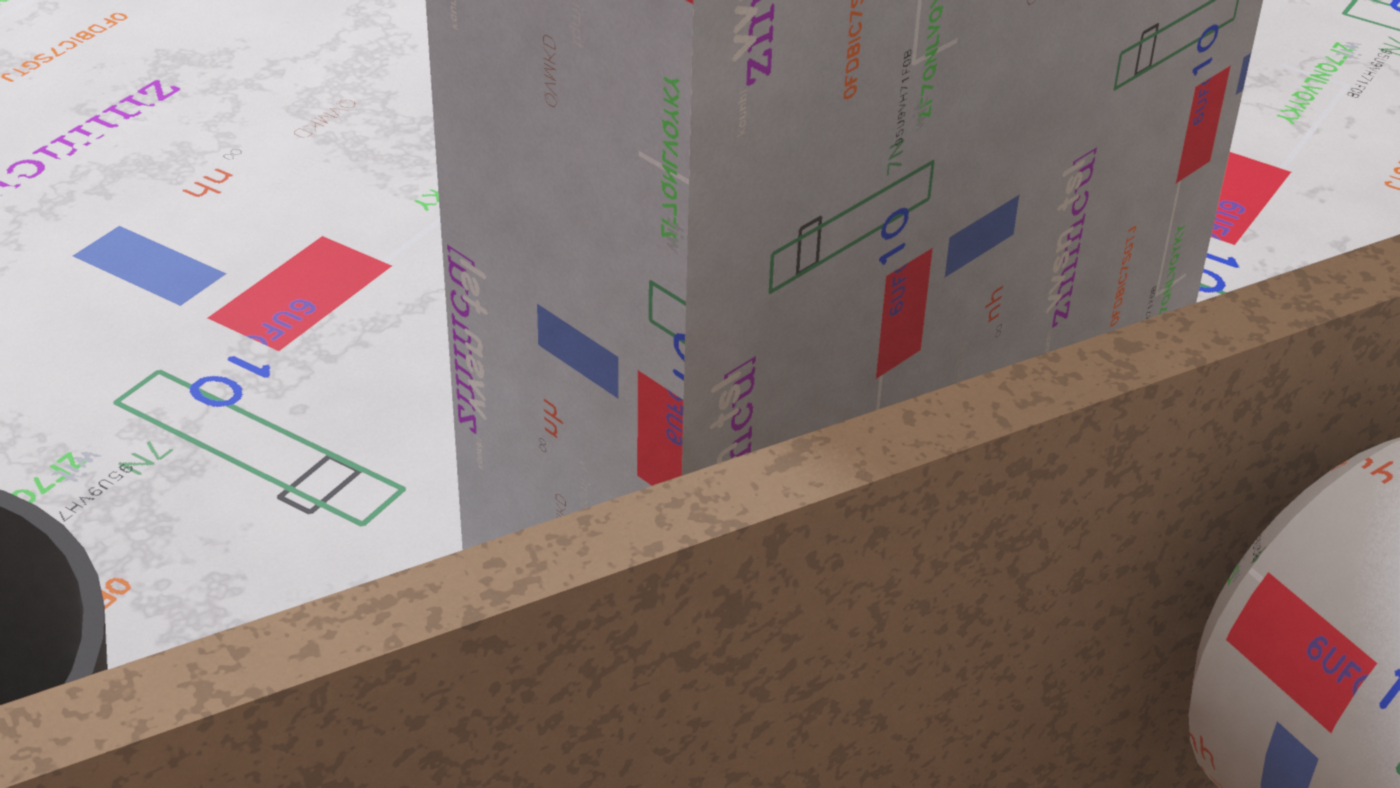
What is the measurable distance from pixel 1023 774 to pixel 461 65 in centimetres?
15.4

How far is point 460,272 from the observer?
0.377m

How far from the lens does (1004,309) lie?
0.412m

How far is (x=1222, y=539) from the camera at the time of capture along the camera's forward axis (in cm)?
33.8

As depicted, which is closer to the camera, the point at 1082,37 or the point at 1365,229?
the point at 1082,37

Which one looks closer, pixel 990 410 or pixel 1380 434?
pixel 990 410

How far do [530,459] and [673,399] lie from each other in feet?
0.175

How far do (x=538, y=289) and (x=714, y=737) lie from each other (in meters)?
0.096

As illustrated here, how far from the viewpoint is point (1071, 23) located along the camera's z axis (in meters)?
0.377

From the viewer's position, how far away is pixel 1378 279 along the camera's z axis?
1.067 feet

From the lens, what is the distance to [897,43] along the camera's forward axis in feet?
1.112

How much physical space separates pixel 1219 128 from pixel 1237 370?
0.480 feet

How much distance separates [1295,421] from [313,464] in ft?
0.752

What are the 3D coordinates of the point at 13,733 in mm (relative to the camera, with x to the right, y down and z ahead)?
(-82, 41, 246)

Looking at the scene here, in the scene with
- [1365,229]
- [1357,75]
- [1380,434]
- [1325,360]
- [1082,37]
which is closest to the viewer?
[1325,360]

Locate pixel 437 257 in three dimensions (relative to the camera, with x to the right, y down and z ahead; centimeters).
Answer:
(-6.8, -3.5, 52.9)

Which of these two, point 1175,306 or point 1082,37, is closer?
point 1082,37

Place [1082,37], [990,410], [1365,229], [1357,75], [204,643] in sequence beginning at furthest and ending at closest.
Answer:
[1357,75], [1365,229], [1082,37], [990,410], [204,643]

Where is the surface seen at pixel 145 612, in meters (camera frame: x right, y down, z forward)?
(-0.116, 0.046, 0.428)

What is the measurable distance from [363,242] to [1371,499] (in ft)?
0.989

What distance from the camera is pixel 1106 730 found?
0.357 m

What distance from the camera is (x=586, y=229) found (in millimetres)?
341

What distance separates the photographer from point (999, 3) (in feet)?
1.168
